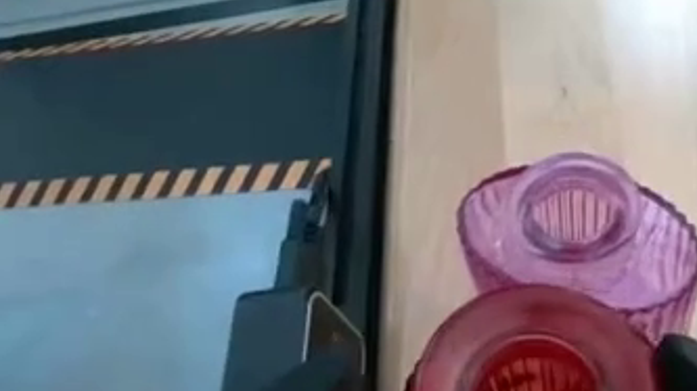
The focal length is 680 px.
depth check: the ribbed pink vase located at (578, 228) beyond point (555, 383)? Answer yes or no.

yes

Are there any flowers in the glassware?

No, no flowers

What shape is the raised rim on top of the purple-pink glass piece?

Round, like a ring

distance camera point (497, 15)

approx. 324 mm

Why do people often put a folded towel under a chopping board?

To stop it slipping

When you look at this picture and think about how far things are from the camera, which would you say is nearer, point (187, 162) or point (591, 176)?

point (591, 176)

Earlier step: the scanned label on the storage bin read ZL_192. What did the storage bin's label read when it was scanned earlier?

The storage bin's label read ZL_192.

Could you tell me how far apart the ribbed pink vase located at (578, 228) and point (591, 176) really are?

approx. 15 mm

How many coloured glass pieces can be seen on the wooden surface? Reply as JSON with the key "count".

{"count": 2}

